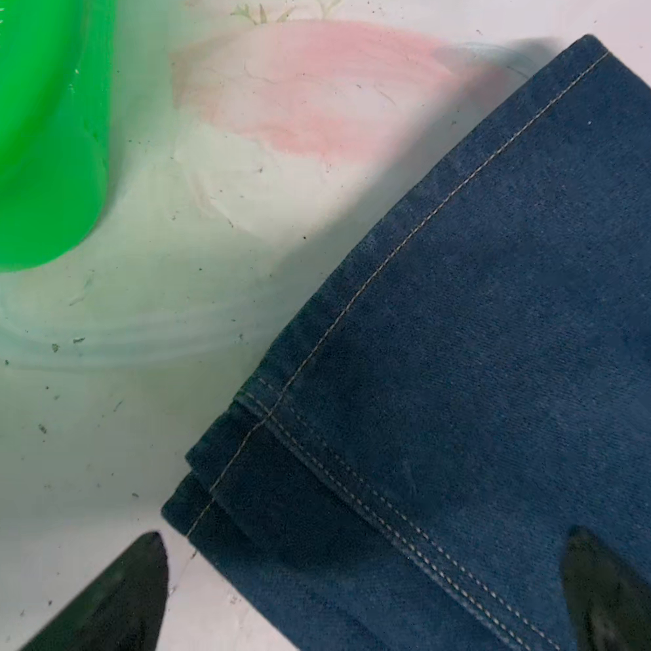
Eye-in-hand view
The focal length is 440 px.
how much further forward from the gripper tips to the denim
Use a full sentence.
Looking down the gripper's axis, the fingertips are behind the denim by 0.072 m.
Hey, is the hand aimed at the denim to within about 0.03 m?
No
